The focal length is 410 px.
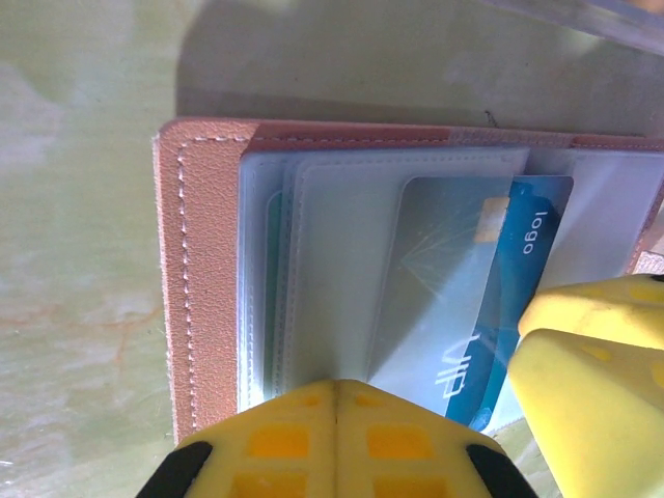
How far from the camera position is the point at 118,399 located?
81 millimetres

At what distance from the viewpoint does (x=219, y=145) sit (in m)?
0.065

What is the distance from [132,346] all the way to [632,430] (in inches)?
3.61

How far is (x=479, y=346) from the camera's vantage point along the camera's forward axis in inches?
4.39

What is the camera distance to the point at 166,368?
8.3 centimetres

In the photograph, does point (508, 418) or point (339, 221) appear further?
point (508, 418)

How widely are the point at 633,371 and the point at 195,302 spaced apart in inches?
3.24

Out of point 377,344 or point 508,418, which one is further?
point 508,418

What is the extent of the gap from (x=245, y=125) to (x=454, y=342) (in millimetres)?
76

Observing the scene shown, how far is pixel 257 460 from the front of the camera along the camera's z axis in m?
0.061

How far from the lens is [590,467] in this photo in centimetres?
7.7

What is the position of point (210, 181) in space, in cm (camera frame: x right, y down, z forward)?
(-2.0, -1.1, 6.7)

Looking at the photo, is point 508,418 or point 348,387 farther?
point 508,418

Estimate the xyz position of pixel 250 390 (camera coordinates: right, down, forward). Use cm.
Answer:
(-1.7, 3.0, 8.5)

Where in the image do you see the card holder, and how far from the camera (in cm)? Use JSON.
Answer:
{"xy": [206, 270], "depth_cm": 7.3}

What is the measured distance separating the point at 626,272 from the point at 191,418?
0.150 metres

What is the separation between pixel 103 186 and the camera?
0.064 m

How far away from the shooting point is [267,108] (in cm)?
7.2
